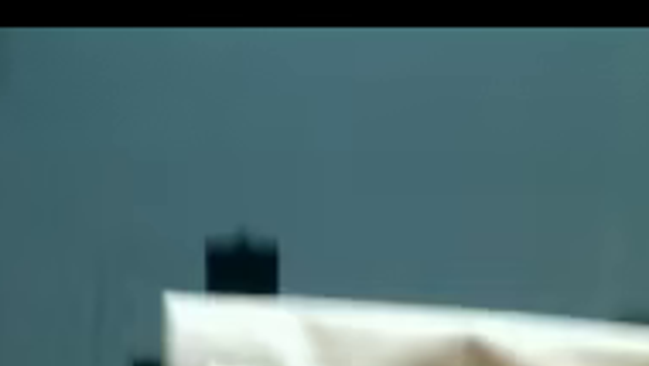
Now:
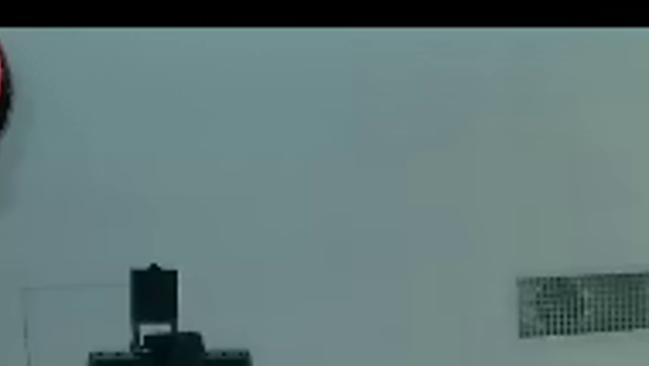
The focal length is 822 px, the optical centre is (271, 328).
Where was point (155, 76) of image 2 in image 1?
out of view
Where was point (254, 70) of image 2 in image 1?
out of view
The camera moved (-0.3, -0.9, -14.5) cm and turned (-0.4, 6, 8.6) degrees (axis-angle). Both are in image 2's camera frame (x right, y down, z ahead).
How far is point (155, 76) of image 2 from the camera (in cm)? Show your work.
In image 1: out of view, so can't triangulate
Depth by eye ≈ 39.0 cm
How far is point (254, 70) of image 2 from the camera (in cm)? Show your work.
In image 1: out of view, so can't triangulate
Depth by eye ≈ 39.7 cm
